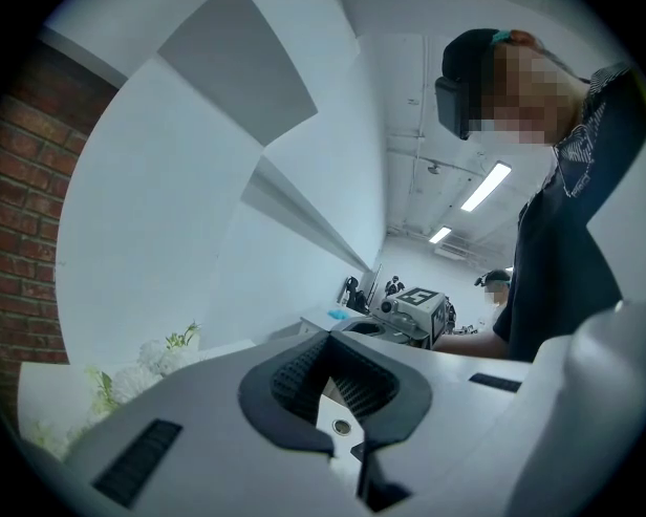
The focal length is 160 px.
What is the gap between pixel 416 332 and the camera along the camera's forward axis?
17.2 centimetres

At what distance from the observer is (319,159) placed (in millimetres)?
638

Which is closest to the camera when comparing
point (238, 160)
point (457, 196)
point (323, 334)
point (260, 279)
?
point (323, 334)

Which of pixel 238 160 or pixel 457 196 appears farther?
pixel 457 196

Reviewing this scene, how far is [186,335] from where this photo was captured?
31.4 cm

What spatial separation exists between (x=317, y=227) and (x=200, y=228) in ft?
2.571

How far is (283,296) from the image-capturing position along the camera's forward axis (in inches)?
37.24

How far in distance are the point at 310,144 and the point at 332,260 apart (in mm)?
1001

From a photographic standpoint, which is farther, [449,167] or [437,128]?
[449,167]

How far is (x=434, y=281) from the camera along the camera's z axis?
4017 millimetres

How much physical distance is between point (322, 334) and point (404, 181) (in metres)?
3.191

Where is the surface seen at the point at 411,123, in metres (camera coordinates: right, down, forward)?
(1.056, -1.628, 1.401)

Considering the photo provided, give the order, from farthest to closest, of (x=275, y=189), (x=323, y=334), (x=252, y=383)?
1. (x=275, y=189)
2. (x=323, y=334)
3. (x=252, y=383)

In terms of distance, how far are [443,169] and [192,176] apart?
2.979 m

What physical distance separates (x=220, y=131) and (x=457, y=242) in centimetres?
551.0

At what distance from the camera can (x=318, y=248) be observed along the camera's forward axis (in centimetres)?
112.6

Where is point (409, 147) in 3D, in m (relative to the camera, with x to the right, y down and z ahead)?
(1.208, -1.563, 1.785)

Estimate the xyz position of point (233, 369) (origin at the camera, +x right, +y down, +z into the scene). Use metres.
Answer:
(-0.042, 0.052, 0.060)

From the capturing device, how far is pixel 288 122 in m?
0.344

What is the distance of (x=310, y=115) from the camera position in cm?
34.1

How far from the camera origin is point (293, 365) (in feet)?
0.238

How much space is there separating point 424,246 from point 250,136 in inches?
206.52
